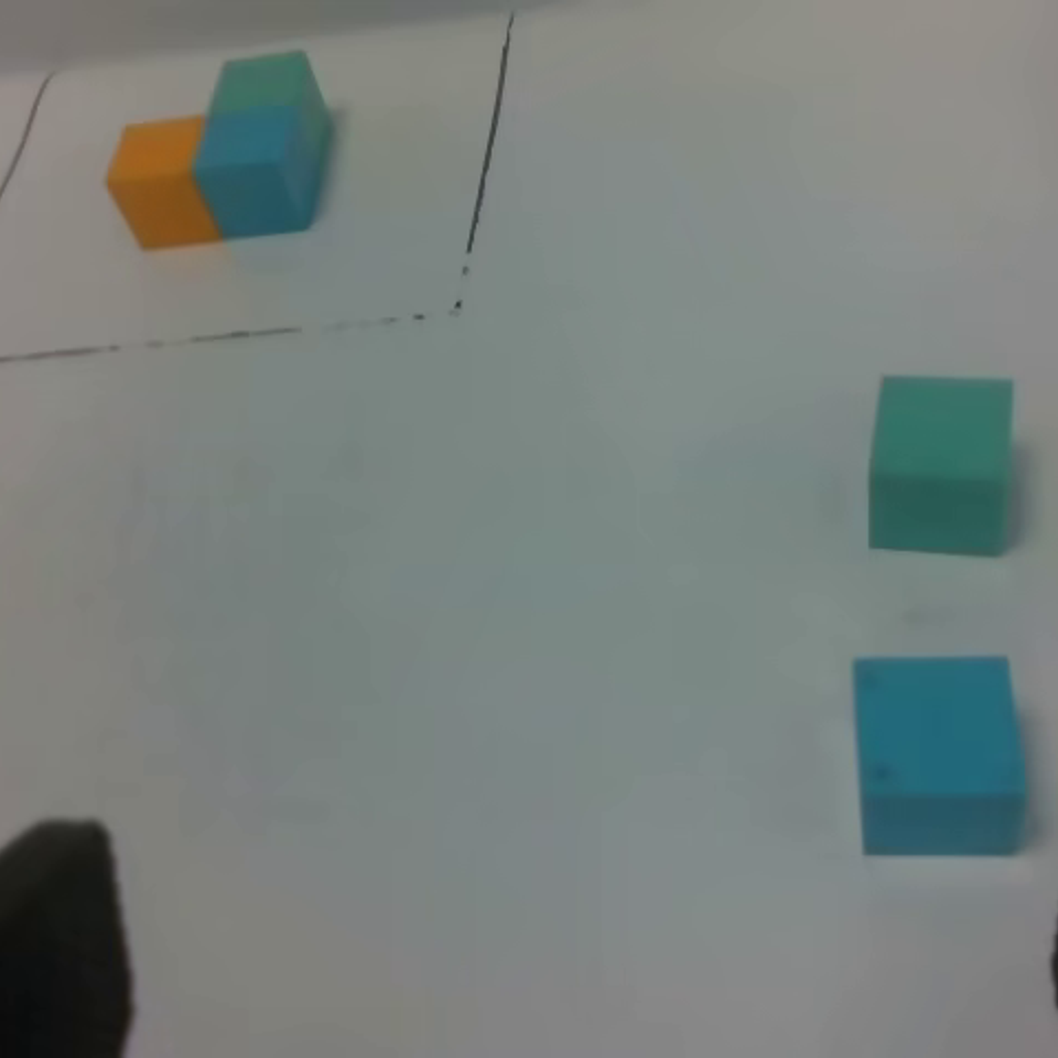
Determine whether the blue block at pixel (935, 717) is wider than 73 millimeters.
no
